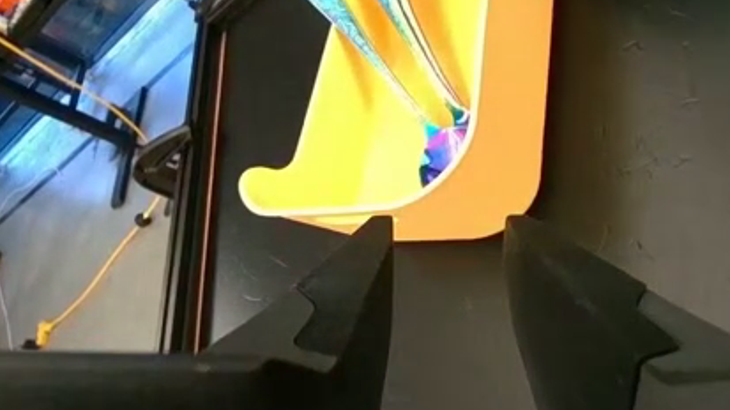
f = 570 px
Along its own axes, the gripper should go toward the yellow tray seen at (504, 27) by 1.4 in to the right and 0.7 in up.
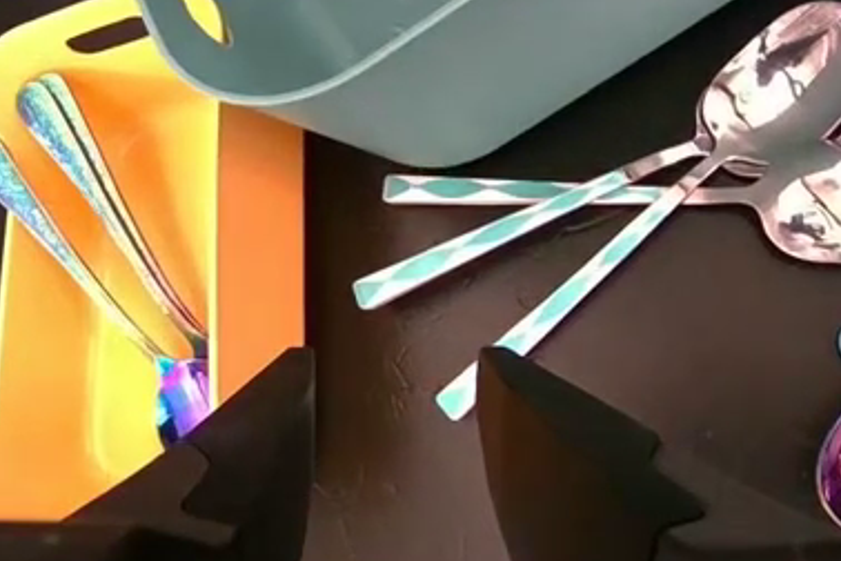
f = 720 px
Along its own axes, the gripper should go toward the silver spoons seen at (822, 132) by 5.3 in to the right and 0.6 in up.
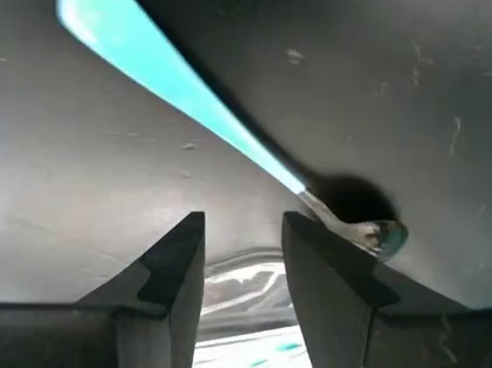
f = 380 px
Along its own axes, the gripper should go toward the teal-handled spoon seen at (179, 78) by 0.7 in to the left and 1.6 in up.
